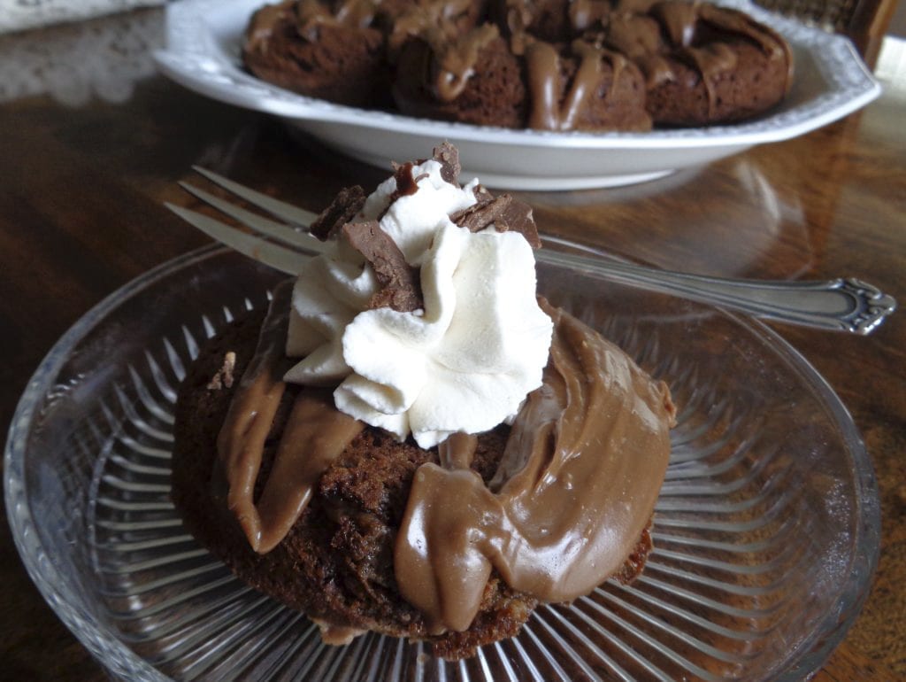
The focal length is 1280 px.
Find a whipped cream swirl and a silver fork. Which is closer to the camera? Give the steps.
Whipped cream swirl: at (434, 339), depth: about 23.7 cm
Silver fork: at (714, 291), depth: about 29.2 cm
Comparison: 23.7 < 29.2
Closer to the camera: whipped cream swirl
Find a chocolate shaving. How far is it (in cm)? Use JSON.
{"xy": [386, 267], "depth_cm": 23.3}
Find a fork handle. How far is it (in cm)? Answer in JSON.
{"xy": [753, 295], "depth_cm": 28.7}
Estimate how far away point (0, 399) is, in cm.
28.7
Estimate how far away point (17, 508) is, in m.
0.23
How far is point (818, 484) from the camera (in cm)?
26.0
